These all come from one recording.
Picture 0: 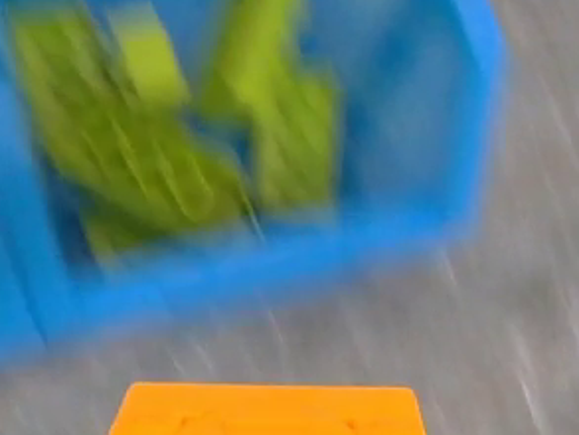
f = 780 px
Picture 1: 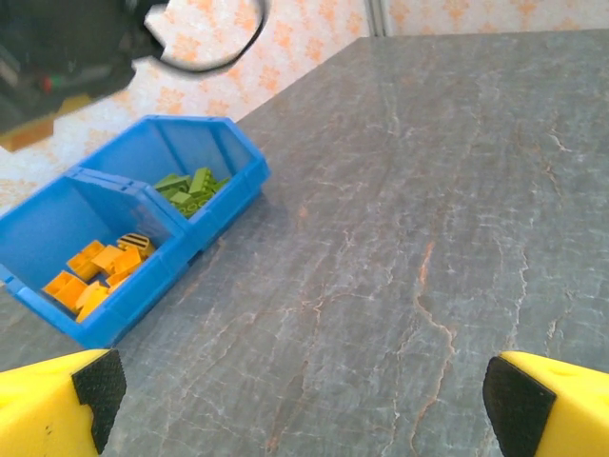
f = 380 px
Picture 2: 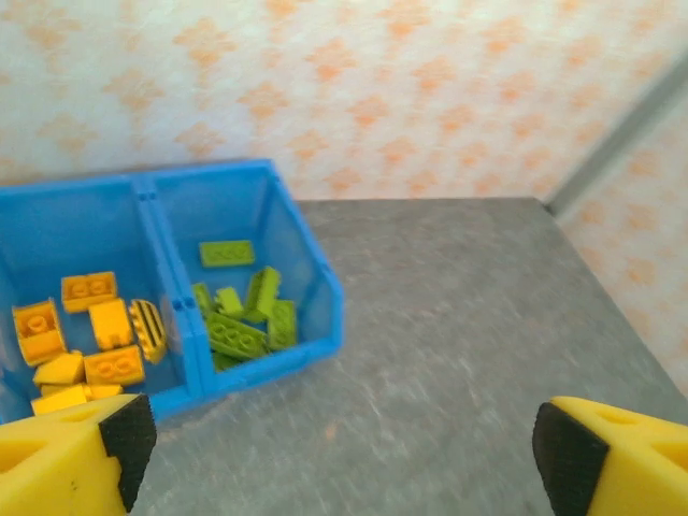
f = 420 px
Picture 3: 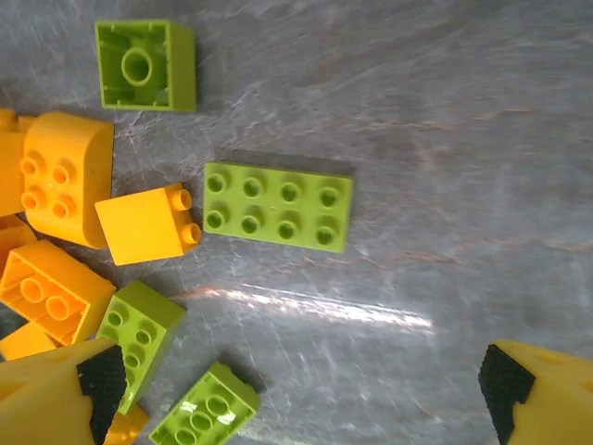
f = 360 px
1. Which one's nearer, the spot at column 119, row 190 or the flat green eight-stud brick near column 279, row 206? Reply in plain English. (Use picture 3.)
Looks like the flat green eight-stud brick near column 279, row 206.
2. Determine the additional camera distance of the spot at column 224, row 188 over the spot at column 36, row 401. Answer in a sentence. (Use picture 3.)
The spot at column 224, row 188 sits 8.8 centimeters further back.
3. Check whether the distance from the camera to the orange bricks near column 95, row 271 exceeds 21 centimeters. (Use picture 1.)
Yes.
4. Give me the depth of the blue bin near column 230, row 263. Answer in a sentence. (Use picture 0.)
It's about 25.7 centimeters away.
